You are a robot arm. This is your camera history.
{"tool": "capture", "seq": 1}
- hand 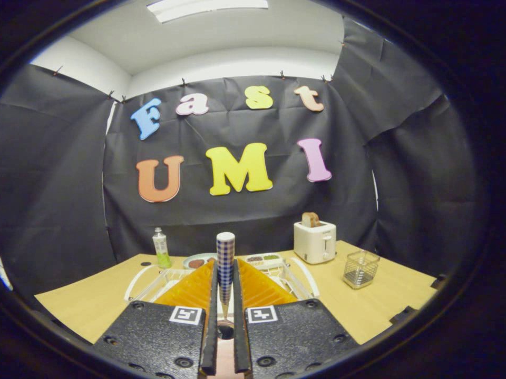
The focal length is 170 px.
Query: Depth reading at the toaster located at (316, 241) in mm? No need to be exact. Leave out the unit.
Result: 582
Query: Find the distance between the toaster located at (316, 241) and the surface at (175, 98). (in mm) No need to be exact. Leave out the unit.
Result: 1324
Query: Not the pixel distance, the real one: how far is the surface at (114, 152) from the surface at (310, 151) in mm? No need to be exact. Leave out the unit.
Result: 1301
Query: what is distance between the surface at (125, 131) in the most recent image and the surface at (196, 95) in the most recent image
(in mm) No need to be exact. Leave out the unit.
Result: 592
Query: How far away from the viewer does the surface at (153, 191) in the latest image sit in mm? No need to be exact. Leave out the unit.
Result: 875
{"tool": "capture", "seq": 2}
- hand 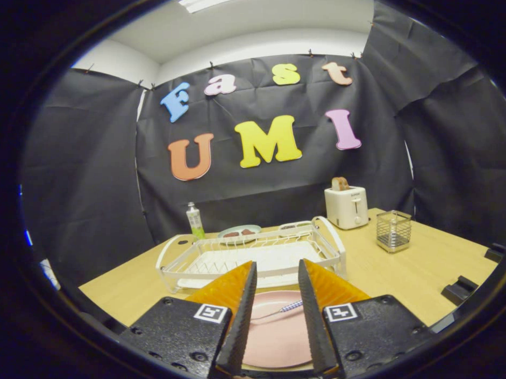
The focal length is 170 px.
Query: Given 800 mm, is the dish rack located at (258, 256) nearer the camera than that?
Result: yes
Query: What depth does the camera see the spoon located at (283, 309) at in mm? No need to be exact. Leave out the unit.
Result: 204
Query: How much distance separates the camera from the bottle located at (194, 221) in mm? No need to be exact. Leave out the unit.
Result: 734
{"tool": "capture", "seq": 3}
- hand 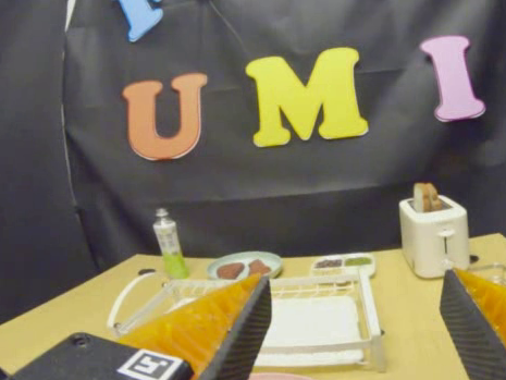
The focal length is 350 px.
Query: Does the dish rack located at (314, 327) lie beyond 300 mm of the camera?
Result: yes
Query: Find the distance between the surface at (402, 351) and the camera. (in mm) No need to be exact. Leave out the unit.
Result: 432
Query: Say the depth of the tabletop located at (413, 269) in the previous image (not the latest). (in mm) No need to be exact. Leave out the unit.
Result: 189
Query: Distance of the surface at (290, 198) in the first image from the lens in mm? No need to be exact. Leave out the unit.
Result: 933
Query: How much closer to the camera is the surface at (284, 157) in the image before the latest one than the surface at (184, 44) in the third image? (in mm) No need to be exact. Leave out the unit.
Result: 153
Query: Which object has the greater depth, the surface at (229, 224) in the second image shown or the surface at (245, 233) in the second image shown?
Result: surface at (229, 224) in the second image shown
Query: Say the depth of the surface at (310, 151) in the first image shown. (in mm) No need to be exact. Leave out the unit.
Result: 984
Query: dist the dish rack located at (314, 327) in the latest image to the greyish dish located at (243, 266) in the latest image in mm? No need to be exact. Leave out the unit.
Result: 361
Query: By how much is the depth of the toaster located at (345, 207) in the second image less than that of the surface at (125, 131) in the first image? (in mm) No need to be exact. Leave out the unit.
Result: 348
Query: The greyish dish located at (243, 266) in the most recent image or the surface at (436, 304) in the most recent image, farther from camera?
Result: greyish dish located at (243, 266) in the most recent image
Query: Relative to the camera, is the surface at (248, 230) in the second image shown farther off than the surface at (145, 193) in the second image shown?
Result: no
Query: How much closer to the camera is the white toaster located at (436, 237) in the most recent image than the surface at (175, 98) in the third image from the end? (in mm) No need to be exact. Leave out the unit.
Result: 334
